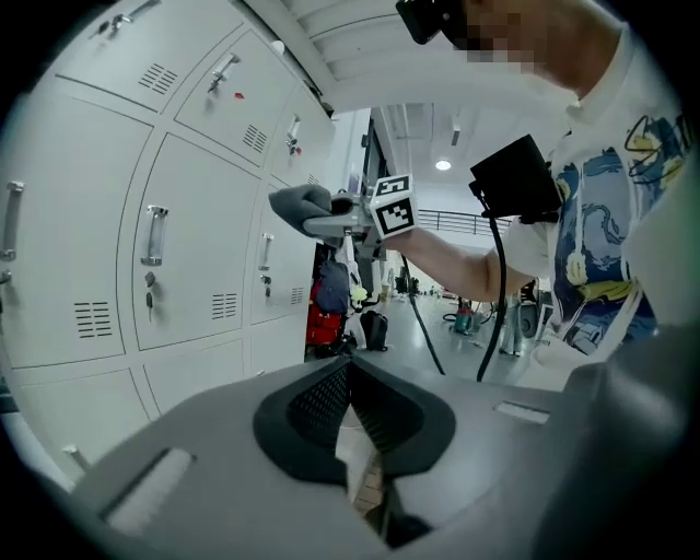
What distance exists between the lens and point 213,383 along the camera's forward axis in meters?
0.31

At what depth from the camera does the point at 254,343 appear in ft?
1.43

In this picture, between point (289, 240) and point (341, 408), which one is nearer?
point (341, 408)

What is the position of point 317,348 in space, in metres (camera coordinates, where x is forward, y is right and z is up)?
(1.425, -0.302, -0.649)

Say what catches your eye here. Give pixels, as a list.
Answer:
- lockers [187,253]

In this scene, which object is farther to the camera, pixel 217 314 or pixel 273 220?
pixel 273 220

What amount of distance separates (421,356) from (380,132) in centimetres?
540.2

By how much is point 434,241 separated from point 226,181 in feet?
1.57

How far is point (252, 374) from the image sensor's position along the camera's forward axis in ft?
1.41

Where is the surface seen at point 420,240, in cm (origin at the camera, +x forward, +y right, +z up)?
(30.2, 13.5, 7.3)

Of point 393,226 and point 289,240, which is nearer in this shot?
point 393,226

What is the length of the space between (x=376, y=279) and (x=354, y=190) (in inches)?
51.73

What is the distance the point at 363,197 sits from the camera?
278mm

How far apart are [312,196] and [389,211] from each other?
0.13 meters

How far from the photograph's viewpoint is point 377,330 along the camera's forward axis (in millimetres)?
1650

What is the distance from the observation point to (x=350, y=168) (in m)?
1.87

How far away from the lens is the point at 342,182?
177.7cm

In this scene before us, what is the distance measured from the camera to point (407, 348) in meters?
1.88
